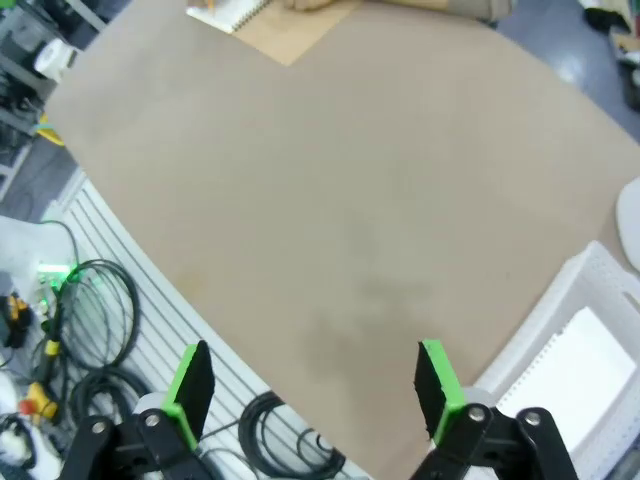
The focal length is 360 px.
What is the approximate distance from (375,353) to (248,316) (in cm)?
16.2

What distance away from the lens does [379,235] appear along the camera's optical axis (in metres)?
0.429

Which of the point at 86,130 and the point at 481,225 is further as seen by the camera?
the point at 86,130

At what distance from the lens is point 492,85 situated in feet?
1.402

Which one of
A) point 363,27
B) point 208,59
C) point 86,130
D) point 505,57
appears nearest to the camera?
point 505,57

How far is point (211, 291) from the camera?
1.503ft

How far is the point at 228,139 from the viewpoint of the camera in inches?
19.15

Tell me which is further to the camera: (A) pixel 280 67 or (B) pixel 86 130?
(B) pixel 86 130

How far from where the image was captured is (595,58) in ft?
4.042

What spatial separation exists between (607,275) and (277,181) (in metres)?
0.424

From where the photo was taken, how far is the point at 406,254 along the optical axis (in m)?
0.419

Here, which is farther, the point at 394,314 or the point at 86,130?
the point at 86,130

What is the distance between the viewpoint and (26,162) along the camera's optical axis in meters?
1.745

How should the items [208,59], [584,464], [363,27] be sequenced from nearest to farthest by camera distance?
[584,464] < [363,27] < [208,59]

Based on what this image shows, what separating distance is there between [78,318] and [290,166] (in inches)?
23.02

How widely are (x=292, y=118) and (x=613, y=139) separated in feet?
1.534

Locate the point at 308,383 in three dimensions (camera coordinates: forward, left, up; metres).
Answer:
(0.418, 0.015, -0.160)

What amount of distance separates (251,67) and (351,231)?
11.77 inches

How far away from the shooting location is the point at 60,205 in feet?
2.338

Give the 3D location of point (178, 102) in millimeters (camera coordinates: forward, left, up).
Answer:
(515, 227, 235)

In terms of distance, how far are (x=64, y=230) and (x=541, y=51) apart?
193.7cm

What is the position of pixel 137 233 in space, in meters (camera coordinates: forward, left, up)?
(0.494, 0.273, 0.025)

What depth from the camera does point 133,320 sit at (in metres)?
0.623
